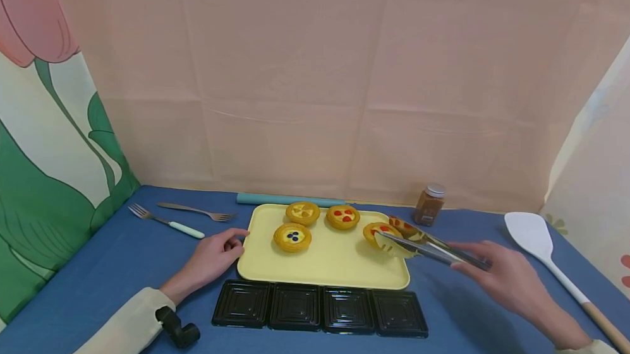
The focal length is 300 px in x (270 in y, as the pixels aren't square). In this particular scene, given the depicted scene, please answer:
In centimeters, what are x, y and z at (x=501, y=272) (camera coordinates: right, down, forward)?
(25.7, 14.6, 42.0)

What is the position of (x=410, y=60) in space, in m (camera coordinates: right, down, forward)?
(0.173, -0.236, 0.541)

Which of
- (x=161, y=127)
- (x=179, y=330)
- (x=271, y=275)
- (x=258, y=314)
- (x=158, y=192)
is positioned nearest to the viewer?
(x=179, y=330)

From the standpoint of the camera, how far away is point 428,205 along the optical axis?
66.9cm

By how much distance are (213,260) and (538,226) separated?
0.70 meters

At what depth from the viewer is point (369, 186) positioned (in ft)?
2.43

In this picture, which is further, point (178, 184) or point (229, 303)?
point (178, 184)

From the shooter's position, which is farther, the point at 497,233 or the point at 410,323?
the point at 497,233

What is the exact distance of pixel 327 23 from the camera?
1.668 ft

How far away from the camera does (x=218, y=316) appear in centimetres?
45.7

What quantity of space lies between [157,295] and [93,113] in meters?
0.41

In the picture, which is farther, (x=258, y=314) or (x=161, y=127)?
(x=161, y=127)

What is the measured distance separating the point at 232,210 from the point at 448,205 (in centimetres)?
54.7

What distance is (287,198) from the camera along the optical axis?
2.431 feet

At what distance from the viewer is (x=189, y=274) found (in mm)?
453

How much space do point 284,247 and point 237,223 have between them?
13.2 centimetres

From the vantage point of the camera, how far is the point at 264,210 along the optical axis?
666mm

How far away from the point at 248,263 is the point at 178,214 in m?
0.22

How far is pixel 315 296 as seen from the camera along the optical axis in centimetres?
50.0

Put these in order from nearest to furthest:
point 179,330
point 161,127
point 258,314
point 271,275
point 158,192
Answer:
point 179,330
point 258,314
point 271,275
point 161,127
point 158,192

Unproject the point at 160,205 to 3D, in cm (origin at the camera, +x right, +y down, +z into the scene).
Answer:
(-35.0, 7.2, 67.7)

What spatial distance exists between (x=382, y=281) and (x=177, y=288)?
13.30 inches

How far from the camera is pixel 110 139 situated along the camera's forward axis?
1.971ft
